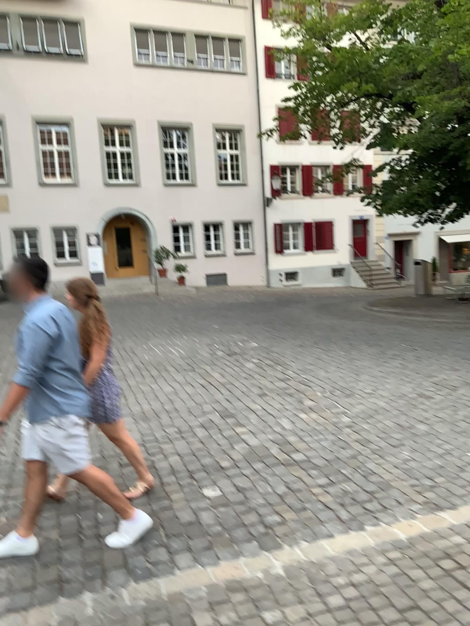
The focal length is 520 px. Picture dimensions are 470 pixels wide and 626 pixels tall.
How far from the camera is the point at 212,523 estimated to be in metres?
3.44

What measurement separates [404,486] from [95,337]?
97.4 inches

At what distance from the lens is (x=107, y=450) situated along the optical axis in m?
4.62

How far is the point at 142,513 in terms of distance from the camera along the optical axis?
3.49 metres

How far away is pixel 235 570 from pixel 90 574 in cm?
82

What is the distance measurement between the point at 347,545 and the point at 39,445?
193 centimetres

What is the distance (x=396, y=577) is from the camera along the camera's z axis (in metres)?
2.84

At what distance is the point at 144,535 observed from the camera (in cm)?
328

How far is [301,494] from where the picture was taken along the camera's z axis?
3.78 metres

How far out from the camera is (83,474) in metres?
3.17

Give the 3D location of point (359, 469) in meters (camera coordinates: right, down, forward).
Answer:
(0.98, 1.25, 4.13)

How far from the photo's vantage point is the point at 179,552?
314cm

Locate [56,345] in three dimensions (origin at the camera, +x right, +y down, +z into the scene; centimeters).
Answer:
(-99, 19, 288)

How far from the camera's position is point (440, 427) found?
4918mm

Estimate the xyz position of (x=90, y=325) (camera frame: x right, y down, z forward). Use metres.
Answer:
(-1.00, 0.10, 3.58)
